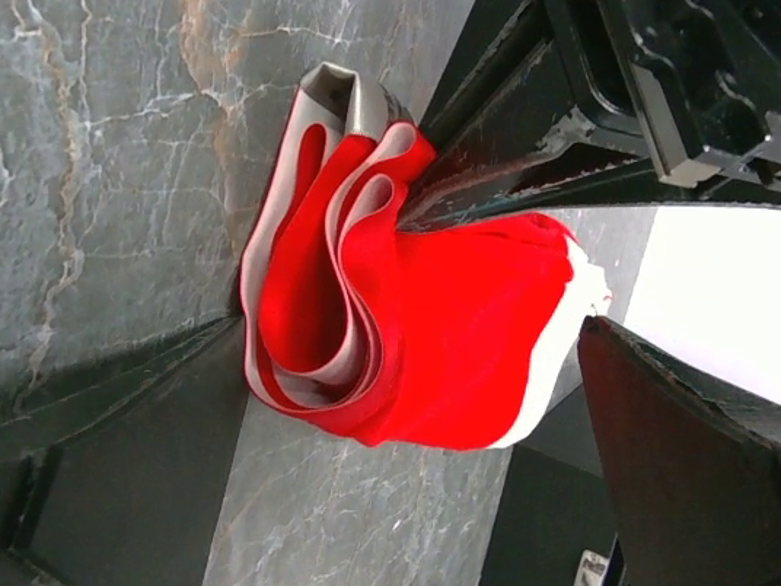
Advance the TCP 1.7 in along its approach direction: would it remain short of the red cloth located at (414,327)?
No
